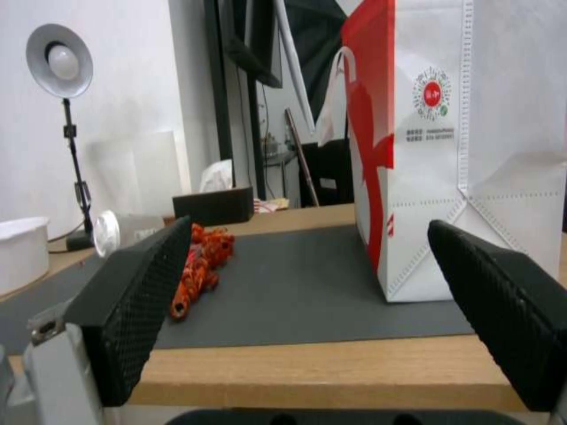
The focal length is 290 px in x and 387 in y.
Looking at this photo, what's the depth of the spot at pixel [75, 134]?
That's 88.8 cm.
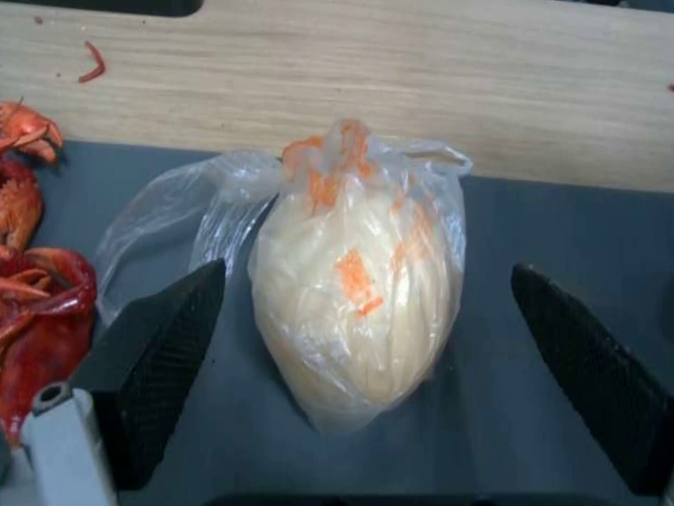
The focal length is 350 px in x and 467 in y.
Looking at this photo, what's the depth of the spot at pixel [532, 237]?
That's 18.7 cm.
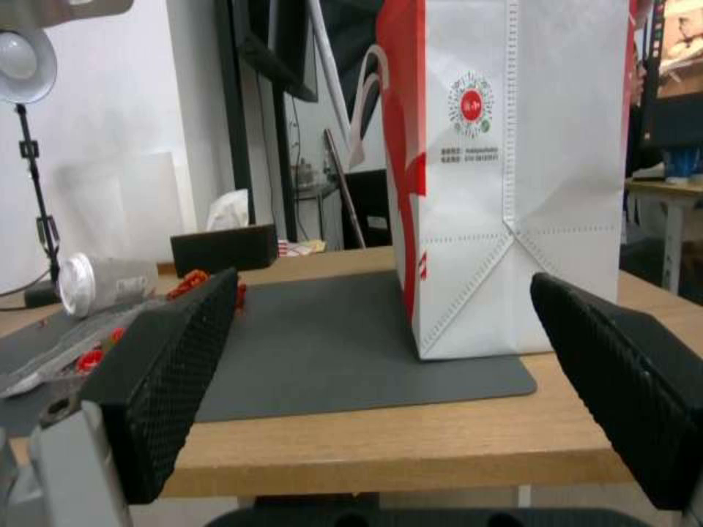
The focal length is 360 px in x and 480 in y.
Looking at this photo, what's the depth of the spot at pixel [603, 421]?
That's 9.0 cm.
